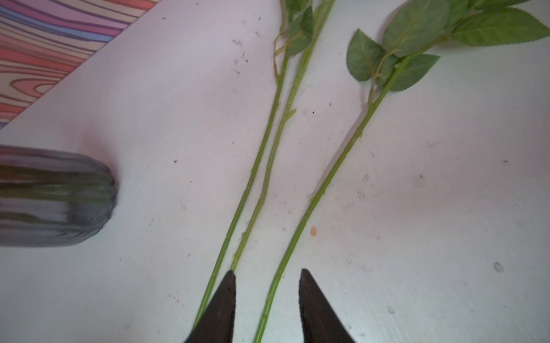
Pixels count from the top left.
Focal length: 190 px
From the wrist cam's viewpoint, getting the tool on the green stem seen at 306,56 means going up.
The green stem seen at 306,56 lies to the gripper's right.
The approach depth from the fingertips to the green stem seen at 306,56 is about 168mm.
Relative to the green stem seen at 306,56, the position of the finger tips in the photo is lower.
